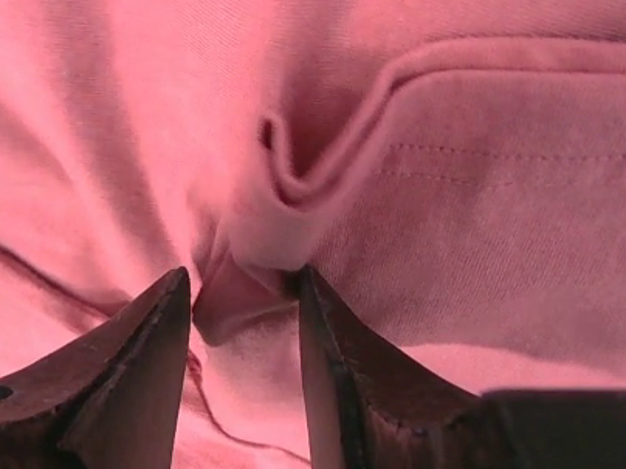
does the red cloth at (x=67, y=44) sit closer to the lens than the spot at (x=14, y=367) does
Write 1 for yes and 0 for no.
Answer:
1
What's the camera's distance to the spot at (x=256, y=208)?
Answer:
5.2 inches or so.
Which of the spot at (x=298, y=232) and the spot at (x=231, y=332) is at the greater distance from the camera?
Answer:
That's the spot at (x=231, y=332).
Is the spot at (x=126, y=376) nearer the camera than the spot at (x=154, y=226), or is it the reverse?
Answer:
Closer: the spot at (x=126, y=376)
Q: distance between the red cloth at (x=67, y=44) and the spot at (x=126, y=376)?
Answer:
I get 2.9 inches.
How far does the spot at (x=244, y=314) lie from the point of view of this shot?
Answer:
The camera is 6.0 inches from the spot at (x=244, y=314).
